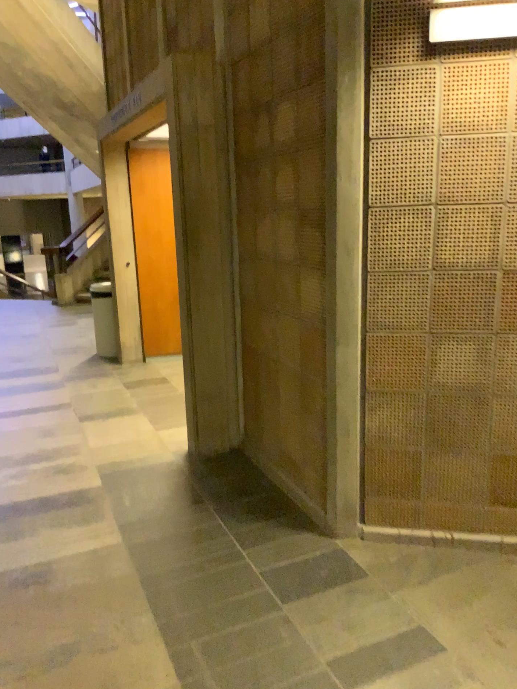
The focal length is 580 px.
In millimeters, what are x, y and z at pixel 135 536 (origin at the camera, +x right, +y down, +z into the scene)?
(-572, 896, 2726)

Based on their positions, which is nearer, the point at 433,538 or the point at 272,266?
the point at 433,538

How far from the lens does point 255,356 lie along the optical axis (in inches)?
128

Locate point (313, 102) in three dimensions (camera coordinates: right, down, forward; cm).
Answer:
(22, -99, 237)

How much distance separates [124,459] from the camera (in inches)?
140

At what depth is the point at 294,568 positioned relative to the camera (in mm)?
2443

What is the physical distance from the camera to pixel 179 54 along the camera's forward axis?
123 inches

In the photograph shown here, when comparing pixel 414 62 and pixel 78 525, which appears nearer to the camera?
pixel 414 62

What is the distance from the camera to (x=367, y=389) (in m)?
2.43

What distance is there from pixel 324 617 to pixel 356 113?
1.87 metres

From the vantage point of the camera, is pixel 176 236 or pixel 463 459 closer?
pixel 463 459

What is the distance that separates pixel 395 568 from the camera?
7.91 ft

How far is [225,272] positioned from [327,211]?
117cm

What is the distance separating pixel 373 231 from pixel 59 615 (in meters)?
1.90

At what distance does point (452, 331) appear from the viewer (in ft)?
7.59

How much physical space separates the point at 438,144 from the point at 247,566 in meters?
1.86

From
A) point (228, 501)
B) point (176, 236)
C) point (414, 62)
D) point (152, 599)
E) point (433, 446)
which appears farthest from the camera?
point (176, 236)

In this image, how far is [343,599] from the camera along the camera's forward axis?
2.25 metres

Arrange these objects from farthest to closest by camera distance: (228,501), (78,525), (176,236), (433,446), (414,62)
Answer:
(176,236) > (228,501) > (78,525) > (433,446) > (414,62)

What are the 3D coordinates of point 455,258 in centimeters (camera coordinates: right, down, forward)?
(76, -33, 225)

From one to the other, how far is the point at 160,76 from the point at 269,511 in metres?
2.52

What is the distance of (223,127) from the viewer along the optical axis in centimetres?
324

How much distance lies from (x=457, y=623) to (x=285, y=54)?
2397 millimetres
